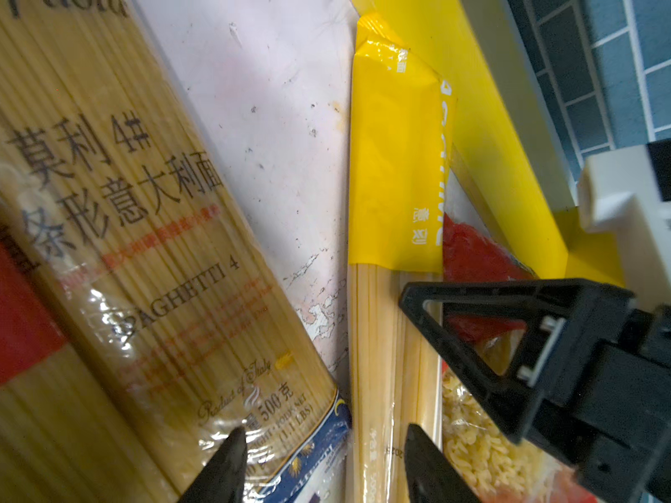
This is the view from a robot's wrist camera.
From the lens, pixel (13,193) is about 7 cm away.
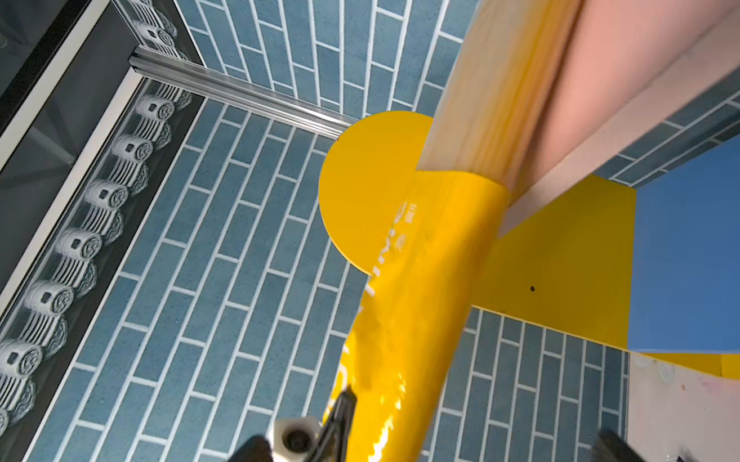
From the lens, pixel (391,448) is about 15 cm away.
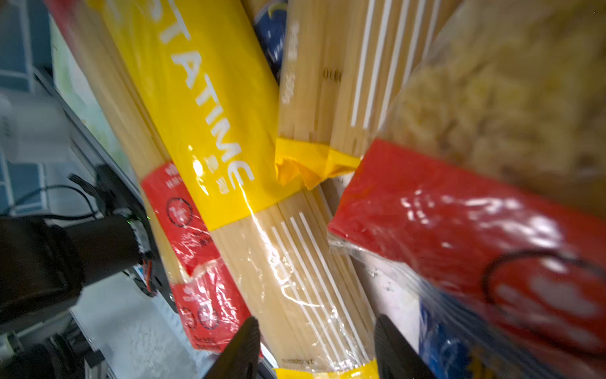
From the lens, pixel (230,215) is about 13 cm away.
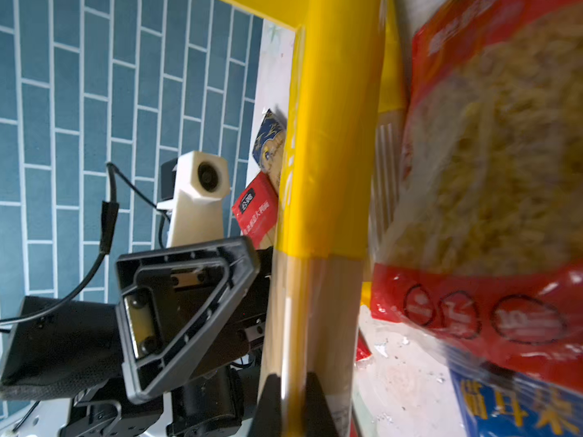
From the lens, pixel (250,96) is about 62 cm away.
